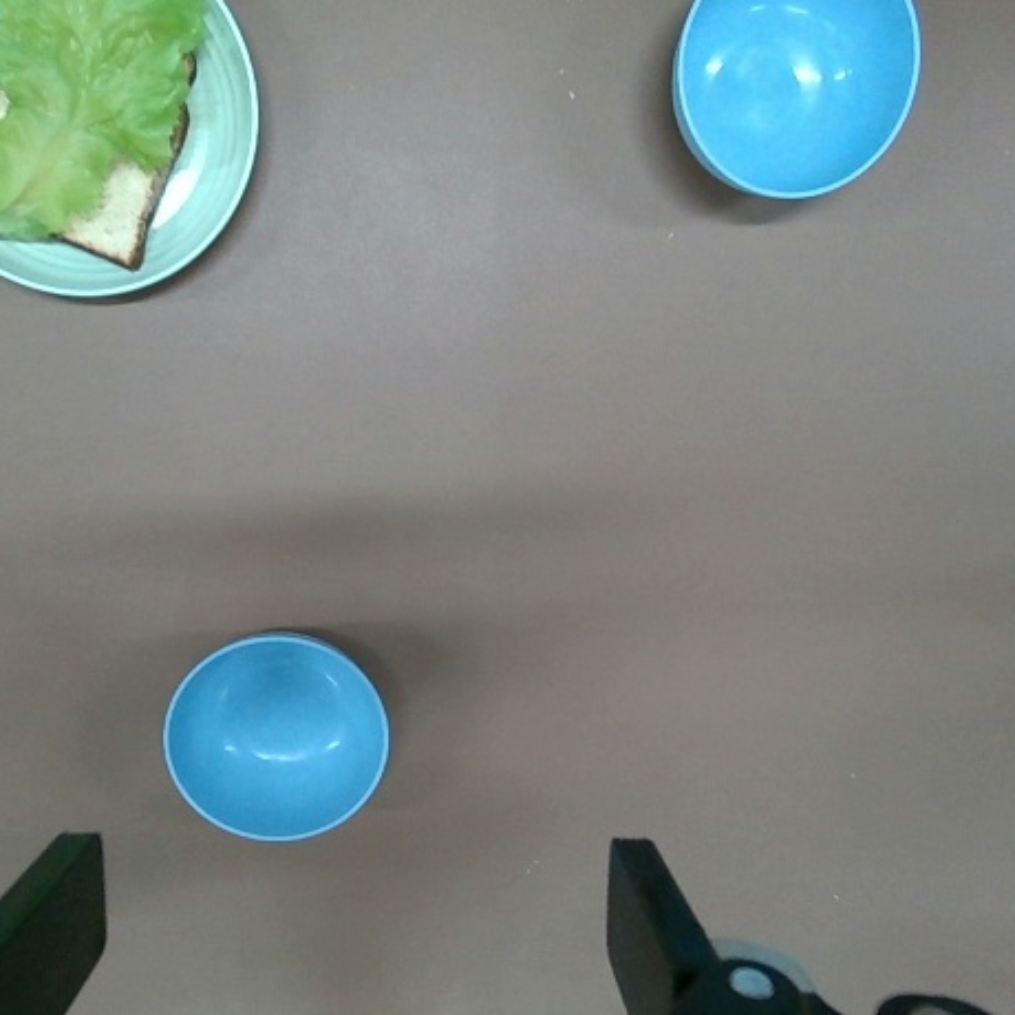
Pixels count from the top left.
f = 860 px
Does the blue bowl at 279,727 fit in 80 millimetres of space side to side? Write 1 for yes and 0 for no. 0
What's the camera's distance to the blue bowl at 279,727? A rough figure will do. 56 centimetres.
